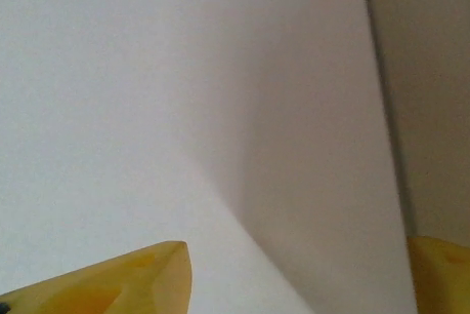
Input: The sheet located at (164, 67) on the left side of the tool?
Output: Yes
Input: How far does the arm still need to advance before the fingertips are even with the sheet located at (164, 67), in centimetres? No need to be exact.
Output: 7 centimetres
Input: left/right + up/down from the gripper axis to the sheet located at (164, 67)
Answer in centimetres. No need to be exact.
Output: Left: 5 centimetres, up: 2 centimetres
